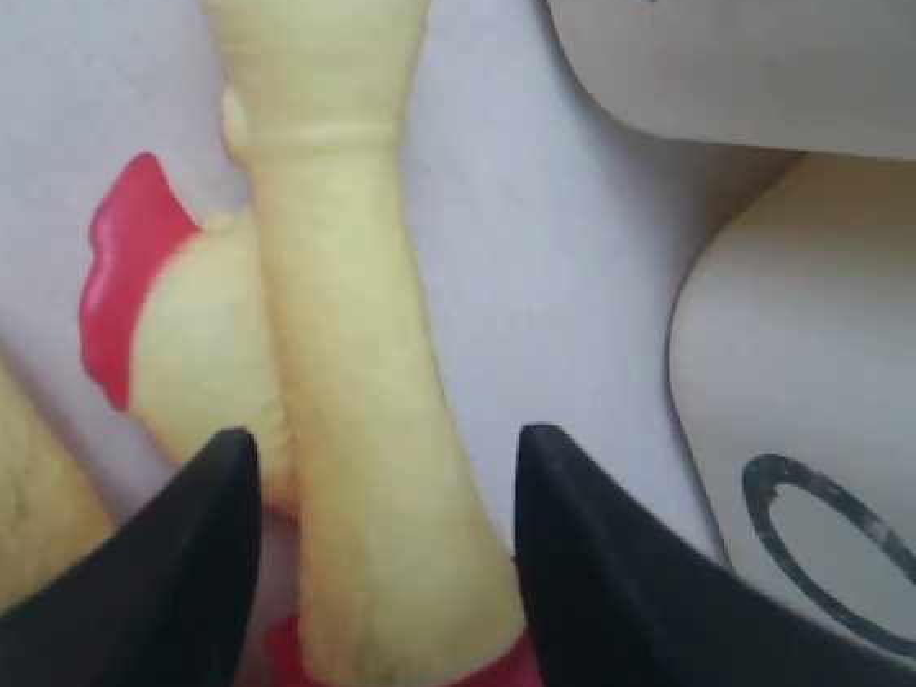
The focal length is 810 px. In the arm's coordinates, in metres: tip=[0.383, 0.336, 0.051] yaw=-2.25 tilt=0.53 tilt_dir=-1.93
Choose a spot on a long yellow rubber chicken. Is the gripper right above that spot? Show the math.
Long yellow rubber chicken: at (277, 318)
Going straight down, the gripper lands at: (361, 463)
Error right in the image ≈ -0.006 m
Error up in the image ≈ 0.019 m
Image right, in the arm's axes = (cos(yaw), sin(yaw)) = (cos(-2.25), sin(-2.25)) = (-0.628, -0.778)
Image up, in the arm's axes = (-sin(yaw), cos(yaw)) = (0.778, -0.628)
Move = error right × image right + error up × image up = -0.006 × (-0.628, -0.778) + 0.019 × (0.778, -0.628) = (0.019, -0.007) m
Goal = tip + move = (0.383, 0.336) + (0.019, -0.007) = (0.402, 0.329) m
Length of the move = √(0.019² + (-0.007)²) = 0.02025 m
Lined up (within 0.02 m)? 0.02025 ≥ 0.02, so no
